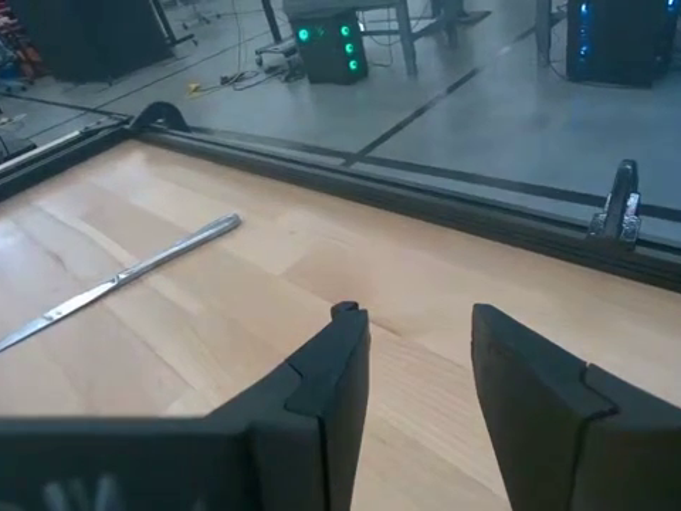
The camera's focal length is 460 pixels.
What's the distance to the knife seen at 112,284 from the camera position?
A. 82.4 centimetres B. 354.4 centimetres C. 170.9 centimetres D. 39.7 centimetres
D. 39.7 centimetres
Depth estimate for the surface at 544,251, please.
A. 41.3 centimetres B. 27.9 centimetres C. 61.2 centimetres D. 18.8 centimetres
B. 27.9 centimetres
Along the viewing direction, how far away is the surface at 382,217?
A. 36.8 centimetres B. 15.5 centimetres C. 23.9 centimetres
A. 36.8 centimetres
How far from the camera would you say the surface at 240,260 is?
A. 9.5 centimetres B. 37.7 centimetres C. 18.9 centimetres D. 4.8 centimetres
B. 37.7 centimetres
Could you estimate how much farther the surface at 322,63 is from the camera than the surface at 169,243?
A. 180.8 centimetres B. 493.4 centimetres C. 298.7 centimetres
C. 298.7 centimetres
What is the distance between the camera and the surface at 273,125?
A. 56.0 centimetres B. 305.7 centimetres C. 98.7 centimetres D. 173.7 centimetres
B. 305.7 centimetres
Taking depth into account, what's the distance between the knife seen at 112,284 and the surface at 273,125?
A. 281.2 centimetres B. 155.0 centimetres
A. 281.2 centimetres
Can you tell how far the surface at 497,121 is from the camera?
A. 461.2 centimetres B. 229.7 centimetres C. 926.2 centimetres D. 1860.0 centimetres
B. 229.7 centimetres
